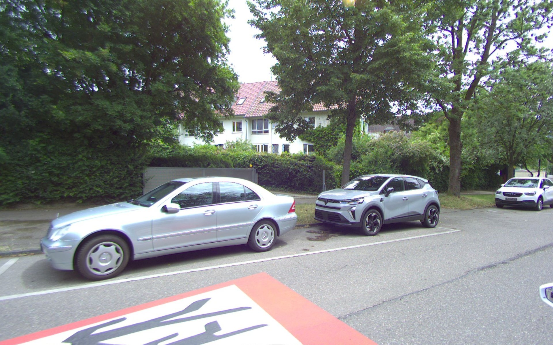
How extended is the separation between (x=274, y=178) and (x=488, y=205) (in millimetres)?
11145

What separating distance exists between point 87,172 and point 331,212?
814 cm

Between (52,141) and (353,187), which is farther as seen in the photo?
(52,141)

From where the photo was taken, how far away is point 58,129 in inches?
355

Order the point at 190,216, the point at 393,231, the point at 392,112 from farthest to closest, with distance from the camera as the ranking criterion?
the point at 392,112 → the point at 393,231 → the point at 190,216

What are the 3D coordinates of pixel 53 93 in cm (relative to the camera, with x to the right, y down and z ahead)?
(-697, -240, 878)

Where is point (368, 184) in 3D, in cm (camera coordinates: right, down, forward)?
(295, 31, 933)

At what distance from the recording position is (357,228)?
7761 mm

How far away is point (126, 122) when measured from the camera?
8961mm

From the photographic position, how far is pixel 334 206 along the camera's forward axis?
24.3 feet

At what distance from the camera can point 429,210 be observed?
28.6 ft

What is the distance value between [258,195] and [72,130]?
7.32 meters

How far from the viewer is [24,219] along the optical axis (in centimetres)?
699

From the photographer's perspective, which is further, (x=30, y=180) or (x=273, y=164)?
(x=273, y=164)

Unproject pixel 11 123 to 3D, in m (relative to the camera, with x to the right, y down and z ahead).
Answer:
(-7.53, -1.39, 8.00)

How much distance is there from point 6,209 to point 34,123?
253 centimetres

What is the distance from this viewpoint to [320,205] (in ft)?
25.1

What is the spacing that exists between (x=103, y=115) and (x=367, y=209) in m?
8.30

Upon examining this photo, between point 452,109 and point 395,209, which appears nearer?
point 395,209

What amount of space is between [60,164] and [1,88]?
245cm

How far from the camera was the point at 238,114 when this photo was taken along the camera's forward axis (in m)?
31.9

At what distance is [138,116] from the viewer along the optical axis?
29.9 ft

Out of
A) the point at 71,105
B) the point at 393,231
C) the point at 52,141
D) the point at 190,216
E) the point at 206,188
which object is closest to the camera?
the point at 190,216
